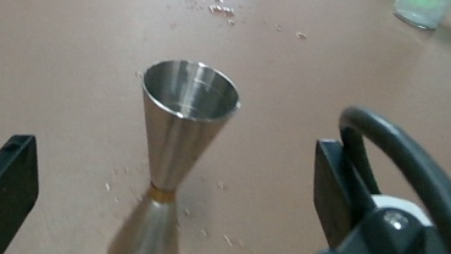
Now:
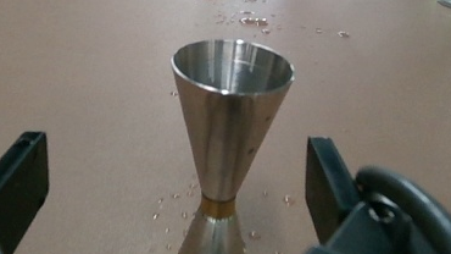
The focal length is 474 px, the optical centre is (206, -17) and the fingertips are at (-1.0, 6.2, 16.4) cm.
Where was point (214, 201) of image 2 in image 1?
[160, 190]
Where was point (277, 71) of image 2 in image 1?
[227, 97]
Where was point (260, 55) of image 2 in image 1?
[216, 79]
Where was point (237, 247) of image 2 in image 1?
[172, 226]
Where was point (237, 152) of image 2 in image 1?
[183, 159]
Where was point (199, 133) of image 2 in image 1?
[156, 141]
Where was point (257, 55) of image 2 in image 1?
[214, 79]
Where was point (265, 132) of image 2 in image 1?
[208, 145]
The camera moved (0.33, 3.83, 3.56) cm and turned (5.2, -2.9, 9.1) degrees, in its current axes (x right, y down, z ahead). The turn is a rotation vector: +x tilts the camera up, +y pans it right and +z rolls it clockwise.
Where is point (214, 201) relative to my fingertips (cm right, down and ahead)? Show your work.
Match in image 1: (160, 190)
Lens distortion: small
Without the rotation = (160, 190) rotated by (-5.2, 2.9, -9.1) degrees = (221, 246)
Parallax in y = 246 − 201 = 45 px
Pixels from centre = 246 − (-17) = 263 px
Depth = (focal length × move down − pixels from centre × move ahead) ÷ parallax = (474 × 3.83 − 263 × 3.56) ÷ 45 = (1815.42 − 936.28) ÷ 45 = 879.14 ÷ 45 = 19.5 cm
Right of the camera = (x − centre x) × depth ÷ focal length = (214 − 206) × 19.5 ÷ 474 = 0.3 cm
Down from the camera = (y − centre y) × depth ÷ focal length = (201 − (-17)) × 19.5 ÷ 474 = 9.0 cm
Offset = (right, down, depth) − fingertips = (0.3, 9.0, 19.5) − (-1.0, 6.2, 16.4) = (1.3, 2.8, 3.1) cm
Would the fingertips close on that exact spot? no
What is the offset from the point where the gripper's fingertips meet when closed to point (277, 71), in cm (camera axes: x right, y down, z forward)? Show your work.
Match in image 1: (227, 97)
Lens distortion: small
Without the rotation = (227, 97) rotated by (-5.2, 2.9, -9.1) degrees = (274, 137)
Parallax in y = 137 − 71 = 66 px
Pixels from centre = 137 − (-17) = 154 px
Depth = (focal length × move down − pixels from centre × move ahead) ÷ parallax = (474 × 3.83 − 154 × 3.56) ÷ 66 = (1815.42 − 548.24) ÷ 66 = 1267.18 ÷ 66 = 19.2 cm
Right of the camera = (x − centre x) × depth ÷ focal length = (277 − 206) × 19.2 ÷ 474 = 2.9 cm
Down from the camera = (y − centre y) × depth ÷ focal length = (71 − (-17)) × 19.2 ÷ 474 = 3.6 cm
Offset = (right, down, depth) − fingertips = (2.9, 3.6, 19.2) − (-1.0, 6.2, 16.4) = (3.9, -2.6, 2.8) cm
Would the fingertips close on that exact spot? no
